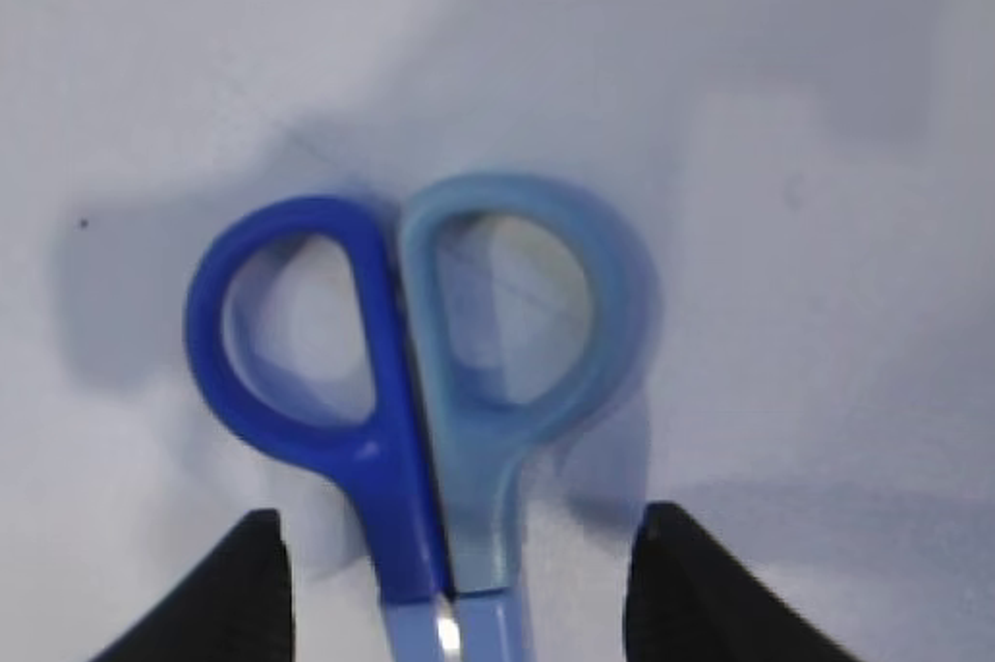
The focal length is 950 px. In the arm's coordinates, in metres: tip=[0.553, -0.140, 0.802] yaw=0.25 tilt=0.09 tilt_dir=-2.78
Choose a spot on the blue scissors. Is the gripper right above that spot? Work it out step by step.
Blue scissors: pixel (422, 468)
Spot straight below the gripper: (456, 525)
Error right in the picture ≈ -0.004 m
Error up in the picture ≈ 0.008 m
Picture right, in the arm's axes = (cos(yaw), sin(yaw)) = (cos(0.25), sin(0.25)) = (0.969, 0.247)
Picture up, in the arm's axes = (-sin(yaw), cos(yaw)) = (-0.247, 0.969)
Move = error right · picture right + error up · picture up = -0.004 · (0.969, 0.247) + 0.008 · (-0.247, 0.969) = (-0.006, 0.007) m
Goal = tip + move = (0.553, -0.140) + (-0.006, 0.007) = (0.547, -0.133) m
Distance to move = √((-0.006)² + 0.007²) = 0.009 m
Lined up (within 0.02 m)? 0.009 < 0.02, so yes
